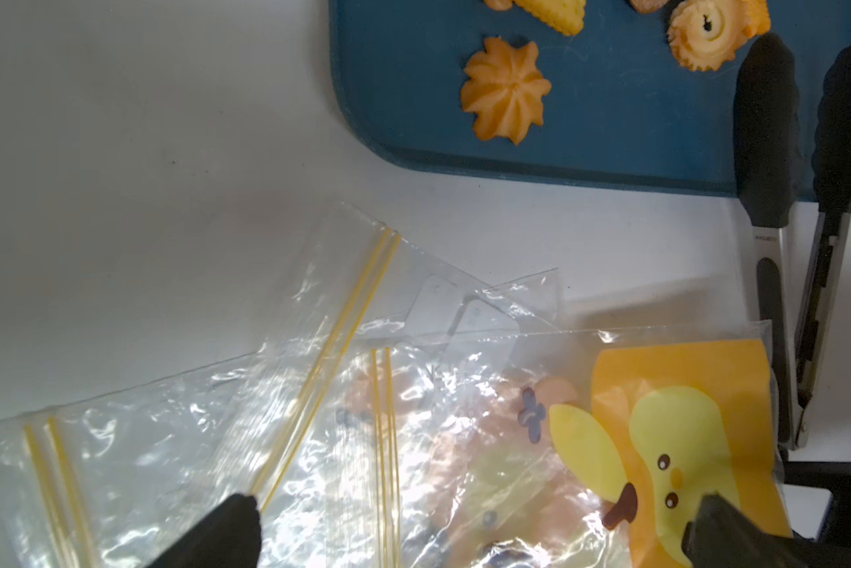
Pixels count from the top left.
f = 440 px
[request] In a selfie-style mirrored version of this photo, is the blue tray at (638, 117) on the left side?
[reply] yes
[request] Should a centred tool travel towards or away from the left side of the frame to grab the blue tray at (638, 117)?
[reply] away from
